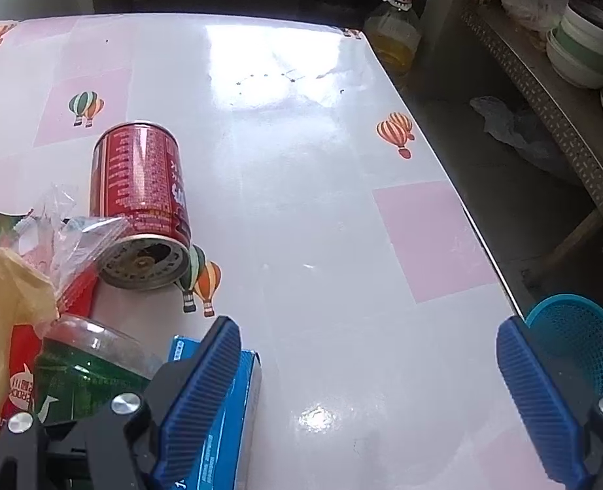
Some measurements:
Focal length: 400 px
Need depth of the spot at pixel (263, 326) from the camera.
1) 0.137m
2) 0.441m
3) 0.246m
4) 0.792m
3
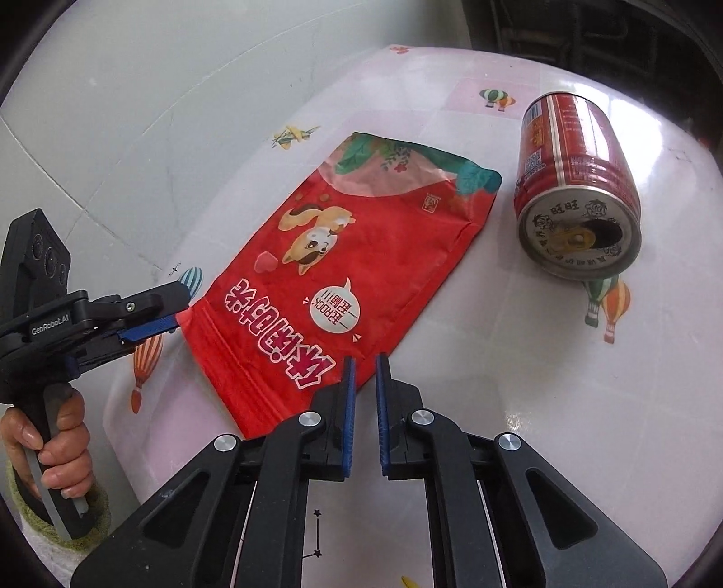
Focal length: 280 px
Need depth of the spot at pixel (576, 362) from the camera.
1) 0.095m
2) 0.061m
3) 0.149m
1
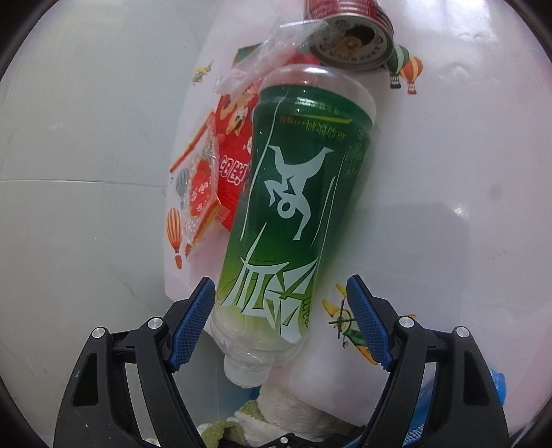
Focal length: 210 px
Need depth of the spot at pixel (264, 286) from the camera.
1) 0.232m
2) 0.129m
2
